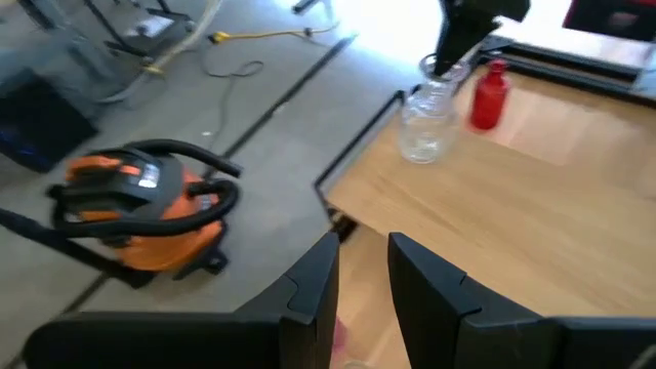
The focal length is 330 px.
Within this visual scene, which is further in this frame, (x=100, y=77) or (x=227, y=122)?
(x=100, y=77)

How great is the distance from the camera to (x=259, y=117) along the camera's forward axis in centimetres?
206.5

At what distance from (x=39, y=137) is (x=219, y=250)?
1.606m

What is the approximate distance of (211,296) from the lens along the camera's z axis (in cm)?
145.0

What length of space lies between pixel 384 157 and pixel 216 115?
1.932 metres

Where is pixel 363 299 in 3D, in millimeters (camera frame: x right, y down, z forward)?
(50, 172, 510)

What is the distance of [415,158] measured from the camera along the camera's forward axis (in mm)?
453

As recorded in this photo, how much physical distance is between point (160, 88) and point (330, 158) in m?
1.574

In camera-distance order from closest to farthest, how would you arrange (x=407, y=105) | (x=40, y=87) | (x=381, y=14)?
(x=407, y=105)
(x=40, y=87)
(x=381, y=14)

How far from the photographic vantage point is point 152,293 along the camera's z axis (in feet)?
4.975

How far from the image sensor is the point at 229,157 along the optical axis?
6.306 ft

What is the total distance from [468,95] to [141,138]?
2141mm

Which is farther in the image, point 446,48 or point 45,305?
point 45,305

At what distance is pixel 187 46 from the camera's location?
2.730m

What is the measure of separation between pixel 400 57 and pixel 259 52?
1.051 m

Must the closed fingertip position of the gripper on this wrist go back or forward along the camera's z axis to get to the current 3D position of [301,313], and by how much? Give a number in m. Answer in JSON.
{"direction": "back", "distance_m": 0.052}

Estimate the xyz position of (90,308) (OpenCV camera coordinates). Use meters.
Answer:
(-1.128, 0.563, 1.541)

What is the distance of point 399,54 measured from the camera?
84.11 inches

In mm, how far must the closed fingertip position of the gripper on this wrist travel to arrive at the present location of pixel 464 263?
298

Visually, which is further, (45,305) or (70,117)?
(70,117)

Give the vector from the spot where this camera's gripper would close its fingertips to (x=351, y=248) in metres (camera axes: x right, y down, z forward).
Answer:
(0.024, 0.083, 0.452)

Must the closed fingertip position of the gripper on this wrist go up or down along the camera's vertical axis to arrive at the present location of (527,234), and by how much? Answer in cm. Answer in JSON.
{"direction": "down", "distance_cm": 3.3}

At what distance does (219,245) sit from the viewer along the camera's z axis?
159.0cm

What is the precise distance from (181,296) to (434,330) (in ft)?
5.367

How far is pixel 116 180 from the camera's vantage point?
119.3 centimetres

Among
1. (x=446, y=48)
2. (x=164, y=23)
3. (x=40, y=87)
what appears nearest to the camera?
(x=446, y=48)

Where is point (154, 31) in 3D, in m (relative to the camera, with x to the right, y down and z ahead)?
(-1.458, -1.294, 2.713)
